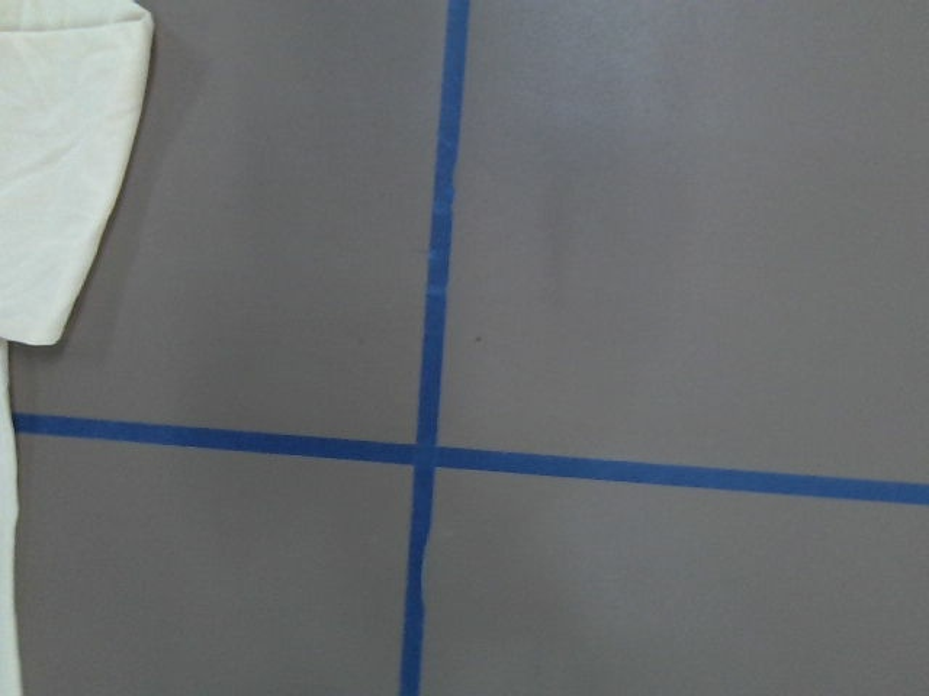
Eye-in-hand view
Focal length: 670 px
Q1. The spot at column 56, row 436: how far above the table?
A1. 0.0 inches

